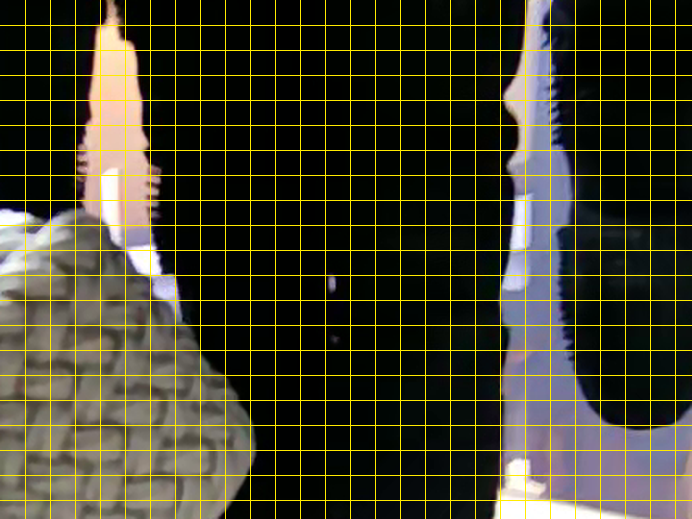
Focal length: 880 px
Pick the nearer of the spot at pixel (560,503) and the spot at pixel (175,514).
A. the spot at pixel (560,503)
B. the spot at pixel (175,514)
B
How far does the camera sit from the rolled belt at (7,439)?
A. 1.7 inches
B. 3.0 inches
B
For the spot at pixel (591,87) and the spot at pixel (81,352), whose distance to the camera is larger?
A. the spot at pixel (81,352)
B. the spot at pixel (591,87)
B
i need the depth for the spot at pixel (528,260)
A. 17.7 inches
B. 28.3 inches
A
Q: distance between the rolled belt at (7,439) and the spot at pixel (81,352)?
0.4 inches.
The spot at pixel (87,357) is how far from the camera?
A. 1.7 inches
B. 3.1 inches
B
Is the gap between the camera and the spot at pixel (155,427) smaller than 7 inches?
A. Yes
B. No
A
